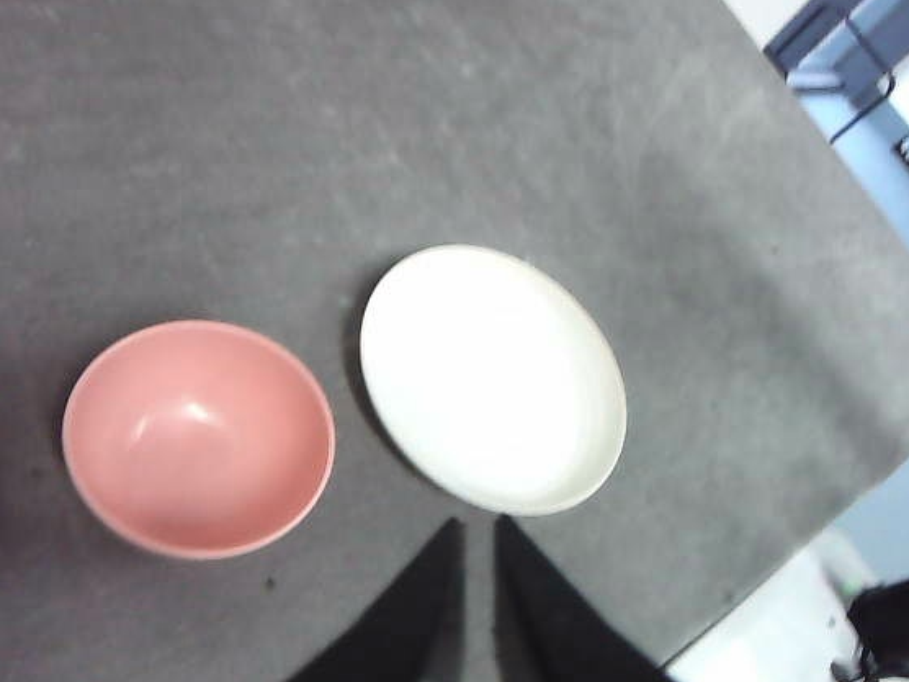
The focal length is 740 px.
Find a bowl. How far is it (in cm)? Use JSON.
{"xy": [198, 435], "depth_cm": 40.1}
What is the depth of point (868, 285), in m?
0.853
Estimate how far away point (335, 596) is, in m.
0.402
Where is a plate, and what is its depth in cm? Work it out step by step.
Location: (491, 376)
Opposite edges: (385, 273), (599, 487)
Size in pixels = √((599 - 385)² + (487 - 273)²) = 303 px
Actual size ≈ 20.2 cm
Distance from the camera = focal length × actual size / size in pixels = 740 × 20.2 / 303 = 49.3 cm
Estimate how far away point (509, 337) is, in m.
0.546
